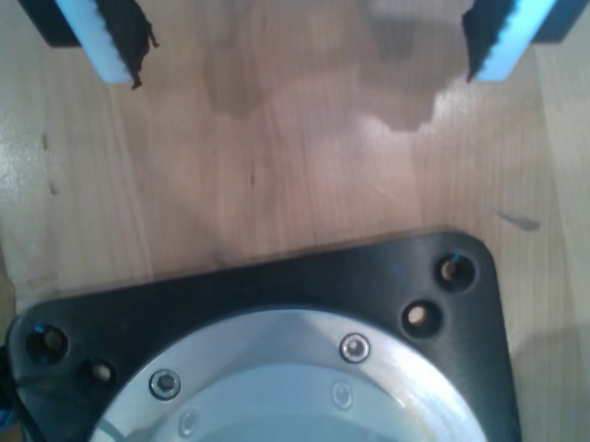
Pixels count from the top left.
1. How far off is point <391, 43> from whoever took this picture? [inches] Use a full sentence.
The range from the camera to point <391, 43> is 6.8 inches.
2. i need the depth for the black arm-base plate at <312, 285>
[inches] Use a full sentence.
The black arm-base plate at <312, 285> has a depth from the camera of 6.8 inches.
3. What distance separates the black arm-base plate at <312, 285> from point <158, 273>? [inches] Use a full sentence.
The estimated distance from point <158, 273> to the black arm-base plate at <312, 285> is 1.9 inches.
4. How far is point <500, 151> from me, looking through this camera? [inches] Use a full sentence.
From where the picture was taken, point <500, 151> is about 6.9 inches away.
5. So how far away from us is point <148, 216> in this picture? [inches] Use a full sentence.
Point <148, 216> is at a depth of 6.8 inches.
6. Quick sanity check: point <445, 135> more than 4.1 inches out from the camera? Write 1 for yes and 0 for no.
1
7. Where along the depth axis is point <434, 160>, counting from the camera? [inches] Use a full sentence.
Point <434, 160> has a depth from the camera of 6.9 inches.
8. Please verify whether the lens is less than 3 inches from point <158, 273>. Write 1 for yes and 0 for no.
0
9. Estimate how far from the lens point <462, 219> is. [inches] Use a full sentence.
The photo places point <462, 219> at a depth of 6.9 inches.
